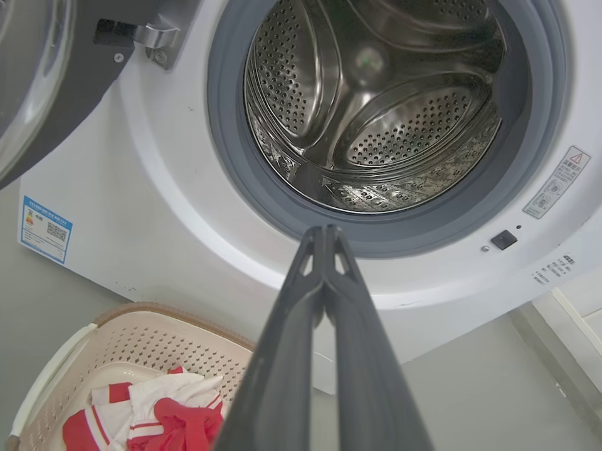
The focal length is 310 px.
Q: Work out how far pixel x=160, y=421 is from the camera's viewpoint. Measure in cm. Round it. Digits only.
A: 40
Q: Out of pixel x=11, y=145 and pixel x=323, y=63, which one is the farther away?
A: pixel x=323, y=63
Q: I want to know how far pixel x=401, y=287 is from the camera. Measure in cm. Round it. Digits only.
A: 42
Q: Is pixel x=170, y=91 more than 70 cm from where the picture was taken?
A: No.
